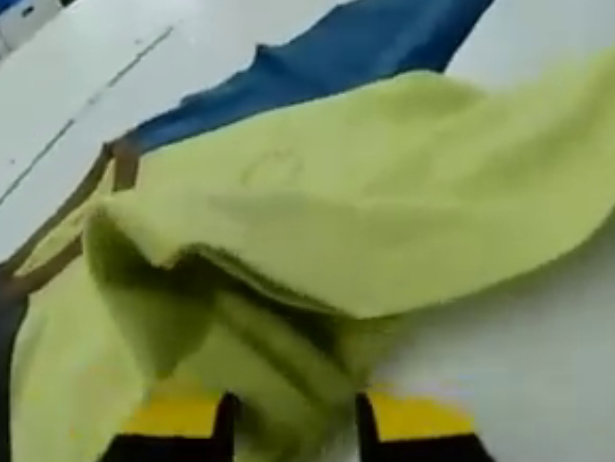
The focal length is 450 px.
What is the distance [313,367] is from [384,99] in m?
0.162

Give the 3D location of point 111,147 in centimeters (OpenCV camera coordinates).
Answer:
(-14.3, -5.9, 30.1)

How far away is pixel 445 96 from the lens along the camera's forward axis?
22.5 cm

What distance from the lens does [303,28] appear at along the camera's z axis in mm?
349

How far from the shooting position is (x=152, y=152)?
11.09 inches

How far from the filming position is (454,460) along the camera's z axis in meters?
0.077

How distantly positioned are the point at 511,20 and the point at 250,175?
22.2cm

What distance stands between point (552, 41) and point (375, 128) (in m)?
0.147

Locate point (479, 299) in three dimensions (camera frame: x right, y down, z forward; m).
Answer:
(0.065, 0.026, 0.159)

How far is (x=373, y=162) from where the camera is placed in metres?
0.213

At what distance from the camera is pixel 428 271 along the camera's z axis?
15.0 cm

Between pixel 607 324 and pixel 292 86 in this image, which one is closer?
pixel 607 324

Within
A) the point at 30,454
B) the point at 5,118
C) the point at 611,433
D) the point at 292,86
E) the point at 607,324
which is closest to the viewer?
the point at 611,433

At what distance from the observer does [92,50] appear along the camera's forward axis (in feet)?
1.698

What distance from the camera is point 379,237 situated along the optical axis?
5.99 inches

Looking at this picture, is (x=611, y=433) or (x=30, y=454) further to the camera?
(x=30, y=454)

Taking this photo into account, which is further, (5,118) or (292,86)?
(5,118)

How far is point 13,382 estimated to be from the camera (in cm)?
18.7

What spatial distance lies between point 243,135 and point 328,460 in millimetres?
191

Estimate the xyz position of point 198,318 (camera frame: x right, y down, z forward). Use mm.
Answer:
(-33, 27, 131)

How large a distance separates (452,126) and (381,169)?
1.54 inches

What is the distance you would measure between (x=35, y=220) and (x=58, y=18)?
797 mm

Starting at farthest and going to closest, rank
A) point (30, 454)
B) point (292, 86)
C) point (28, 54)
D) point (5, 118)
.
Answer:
point (28, 54) > point (5, 118) > point (292, 86) > point (30, 454)
